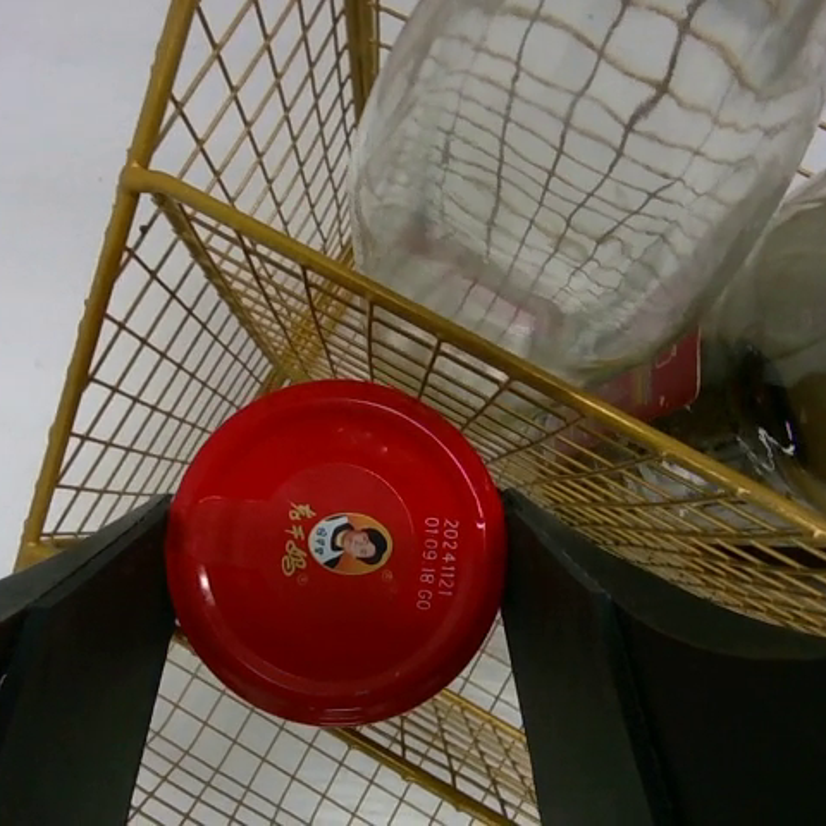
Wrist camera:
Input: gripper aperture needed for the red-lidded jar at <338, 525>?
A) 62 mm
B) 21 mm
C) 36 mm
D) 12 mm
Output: A
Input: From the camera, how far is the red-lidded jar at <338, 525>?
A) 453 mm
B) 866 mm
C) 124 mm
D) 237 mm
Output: C
